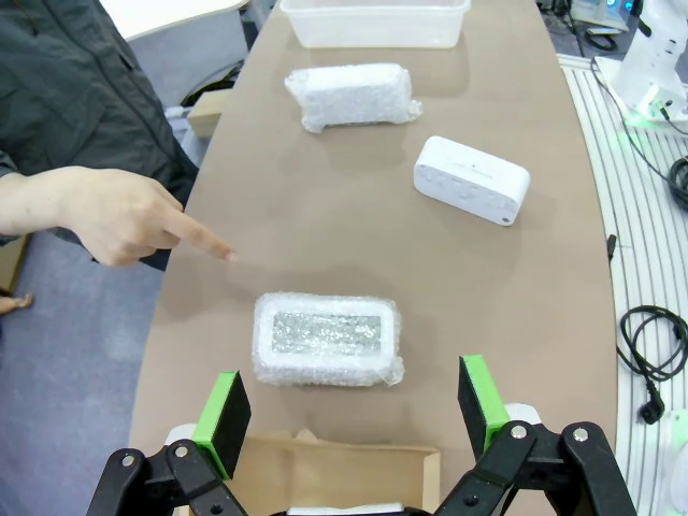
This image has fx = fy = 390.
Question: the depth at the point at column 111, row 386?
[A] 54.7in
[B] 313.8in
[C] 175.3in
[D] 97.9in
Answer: [A] 54.7in

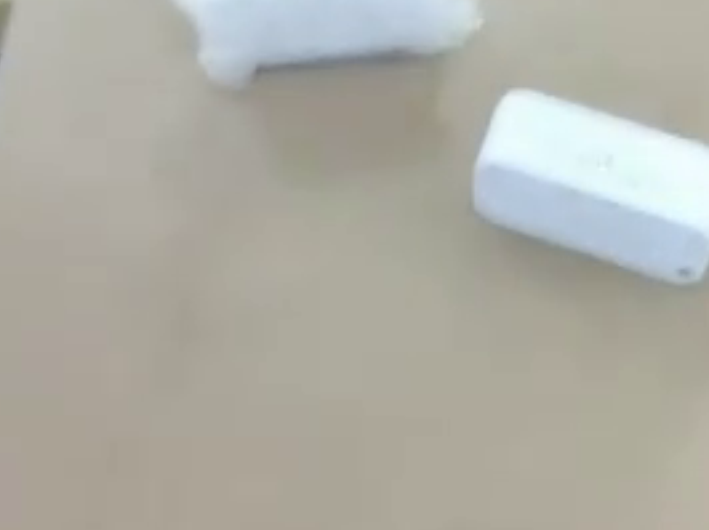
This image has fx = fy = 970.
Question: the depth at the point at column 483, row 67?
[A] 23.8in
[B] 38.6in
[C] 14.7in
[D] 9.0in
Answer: [A] 23.8in

